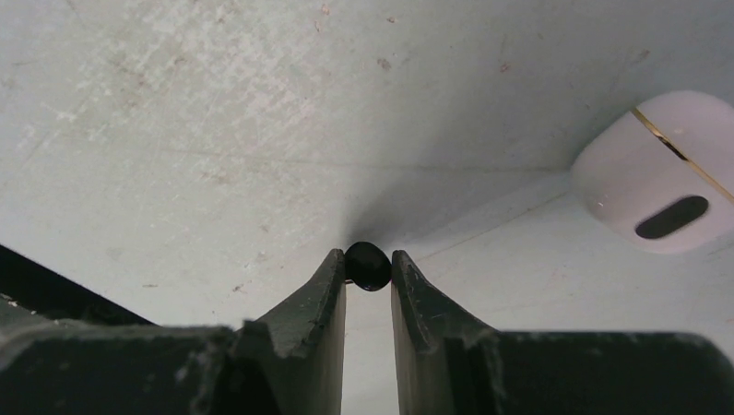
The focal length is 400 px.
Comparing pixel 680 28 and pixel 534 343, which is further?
pixel 680 28

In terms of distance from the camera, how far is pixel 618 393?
0.031 m

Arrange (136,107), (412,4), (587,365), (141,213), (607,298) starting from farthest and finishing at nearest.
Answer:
(607,298) > (141,213) > (136,107) > (412,4) > (587,365)

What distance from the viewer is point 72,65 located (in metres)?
0.110

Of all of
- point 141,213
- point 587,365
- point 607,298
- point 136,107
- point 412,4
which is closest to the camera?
point 587,365

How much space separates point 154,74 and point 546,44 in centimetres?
10.8

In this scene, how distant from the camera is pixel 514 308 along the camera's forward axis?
0.601 ft

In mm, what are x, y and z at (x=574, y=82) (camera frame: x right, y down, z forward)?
(59, -35, 111)

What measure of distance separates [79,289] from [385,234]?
147 mm

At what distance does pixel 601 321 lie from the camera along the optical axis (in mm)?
189

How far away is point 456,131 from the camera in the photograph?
0.122 meters

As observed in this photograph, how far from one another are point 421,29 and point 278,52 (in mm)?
38

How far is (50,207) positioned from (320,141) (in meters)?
0.106

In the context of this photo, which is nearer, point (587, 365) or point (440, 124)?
point (587, 365)

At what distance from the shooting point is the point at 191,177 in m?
0.136

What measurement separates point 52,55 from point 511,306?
19.1 cm

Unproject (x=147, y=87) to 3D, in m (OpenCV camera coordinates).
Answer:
(-0.063, -0.035, 0.114)

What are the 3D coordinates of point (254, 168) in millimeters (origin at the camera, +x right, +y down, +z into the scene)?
(-38, -13, 133)

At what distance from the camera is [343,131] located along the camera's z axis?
0.403 ft

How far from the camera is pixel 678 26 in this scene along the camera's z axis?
0.100 m

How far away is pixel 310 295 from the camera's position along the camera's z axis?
9.8cm

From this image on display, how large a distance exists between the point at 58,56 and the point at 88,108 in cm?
1.6
